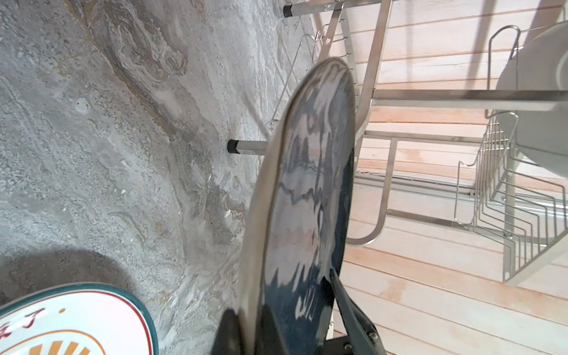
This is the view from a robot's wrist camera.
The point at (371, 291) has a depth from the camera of 94.3 cm.
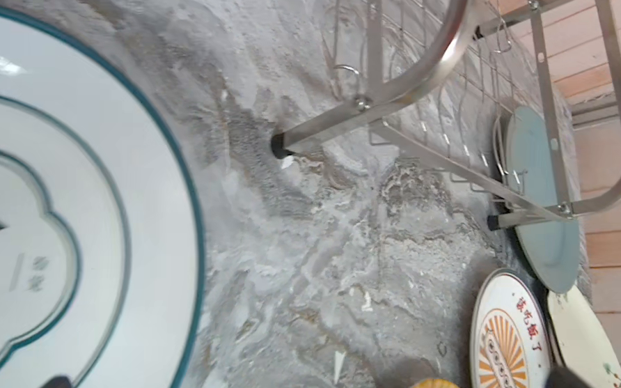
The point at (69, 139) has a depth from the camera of 22.5 cm.
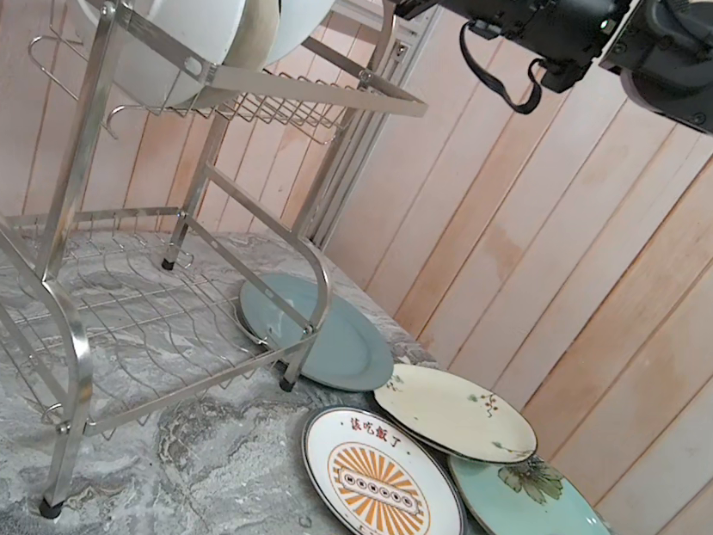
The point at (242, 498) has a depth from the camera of 51.0 cm.
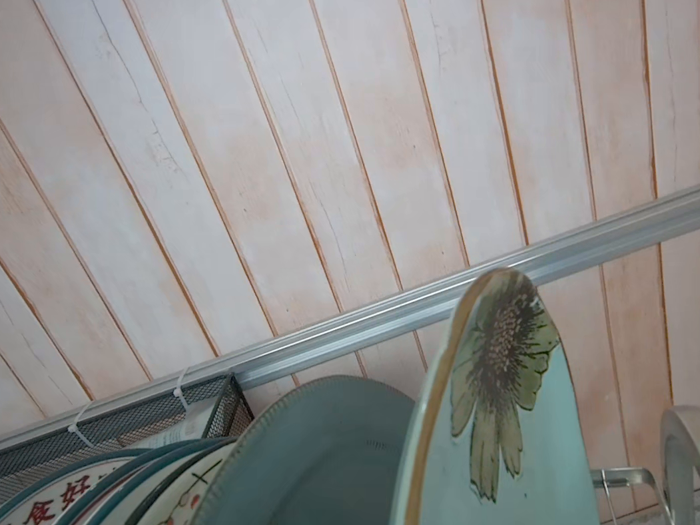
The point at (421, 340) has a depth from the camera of 48.8 cm.
